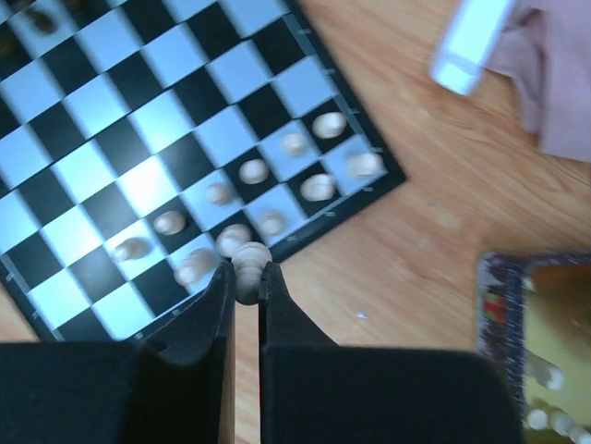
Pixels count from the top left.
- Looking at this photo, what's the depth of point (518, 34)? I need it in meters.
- The distance between the lens and point (518, 34) is 0.287 m.
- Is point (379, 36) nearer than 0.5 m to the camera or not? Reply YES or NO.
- YES.
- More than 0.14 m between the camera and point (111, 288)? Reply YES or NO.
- YES.
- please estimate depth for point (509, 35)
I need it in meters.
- From the viewpoint of this photo, point (509, 35) is 0.289 m away.
